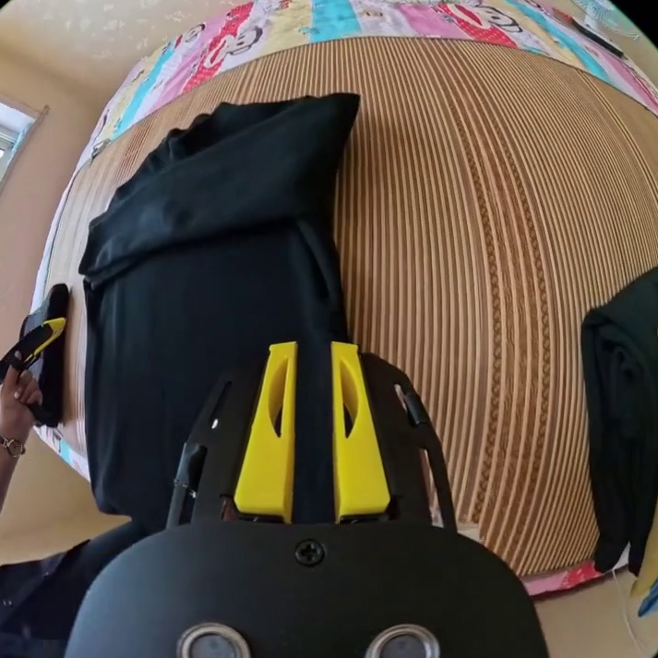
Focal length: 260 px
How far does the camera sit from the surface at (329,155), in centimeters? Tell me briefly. The camera is separated from the surface at (329,155) by 25.1 cm.
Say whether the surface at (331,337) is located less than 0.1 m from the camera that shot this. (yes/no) No
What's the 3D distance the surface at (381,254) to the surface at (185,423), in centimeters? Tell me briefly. The surface at (185,423) lies at a distance from the surface at (381,254) of about 28.3 cm.
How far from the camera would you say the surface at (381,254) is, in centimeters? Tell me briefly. The camera is separated from the surface at (381,254) by 24.8 cm.
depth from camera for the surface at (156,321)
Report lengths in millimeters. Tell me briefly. Measured from the camera, the surface at (156,321) is 286 mm away.
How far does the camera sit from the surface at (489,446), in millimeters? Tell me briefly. The surface at (489,446) is at a depth of 194 mm.
